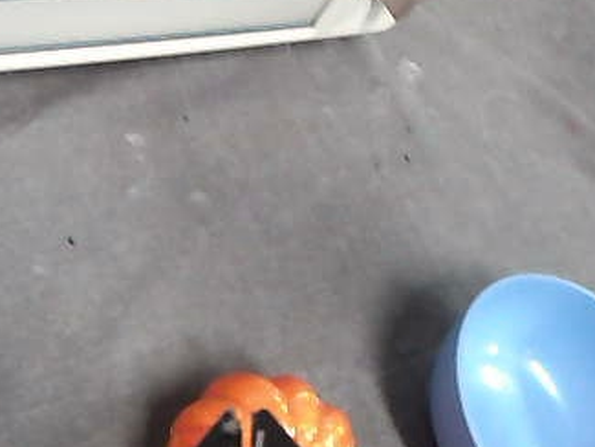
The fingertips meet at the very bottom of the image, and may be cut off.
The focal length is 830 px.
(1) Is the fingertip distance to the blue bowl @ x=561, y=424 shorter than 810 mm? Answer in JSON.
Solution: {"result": true}
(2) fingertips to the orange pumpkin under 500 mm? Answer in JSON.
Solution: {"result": true}
